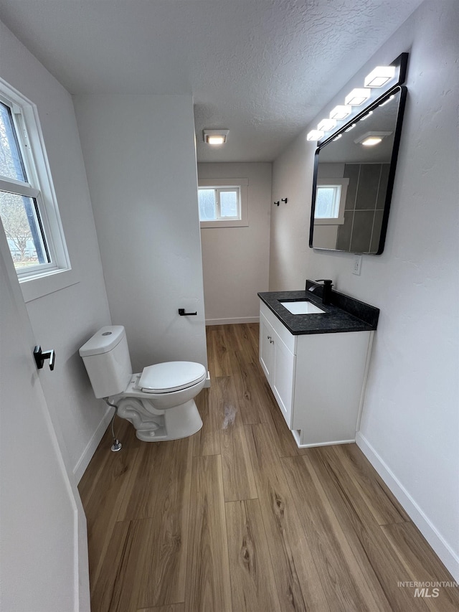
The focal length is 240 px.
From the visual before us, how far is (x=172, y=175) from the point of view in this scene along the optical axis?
177 centimetres

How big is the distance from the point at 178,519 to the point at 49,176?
1952mm

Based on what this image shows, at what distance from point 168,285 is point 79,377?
888 millimetres

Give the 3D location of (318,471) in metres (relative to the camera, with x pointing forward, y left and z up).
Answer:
(1.47, -0.54, -1.00)

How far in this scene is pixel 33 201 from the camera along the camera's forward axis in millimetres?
1329

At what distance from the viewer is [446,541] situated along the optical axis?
1.05 meters

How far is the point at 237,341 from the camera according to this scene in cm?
323

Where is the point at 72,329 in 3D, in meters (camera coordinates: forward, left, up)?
(1.47, 0.96, -0.14)

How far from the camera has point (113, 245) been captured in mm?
1849

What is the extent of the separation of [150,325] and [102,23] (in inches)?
68.3

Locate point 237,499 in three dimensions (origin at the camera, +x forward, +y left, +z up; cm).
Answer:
(132, -5, -106)

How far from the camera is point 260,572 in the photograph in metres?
1.04

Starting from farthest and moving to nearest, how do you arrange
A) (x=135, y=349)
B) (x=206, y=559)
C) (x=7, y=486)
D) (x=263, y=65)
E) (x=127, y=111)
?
(x=135, y=349)
(x=127, y=111)
(x=263, y=65)
(x=206, y=559)
(x=7, y=486)

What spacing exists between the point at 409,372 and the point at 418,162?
994 mm

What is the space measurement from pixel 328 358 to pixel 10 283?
1540 millimetres

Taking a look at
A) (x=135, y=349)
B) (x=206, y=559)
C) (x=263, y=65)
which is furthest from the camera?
(x=135, y=349)

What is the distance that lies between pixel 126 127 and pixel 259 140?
1.37 meters

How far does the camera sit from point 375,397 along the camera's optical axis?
4.83 ft

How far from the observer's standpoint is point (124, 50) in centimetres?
124

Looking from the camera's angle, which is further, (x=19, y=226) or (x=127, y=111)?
(x=127, y=111)

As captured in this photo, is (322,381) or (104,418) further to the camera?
(104,418)

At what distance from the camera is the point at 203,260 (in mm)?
3543

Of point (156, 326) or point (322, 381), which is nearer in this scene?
point (322, 381)
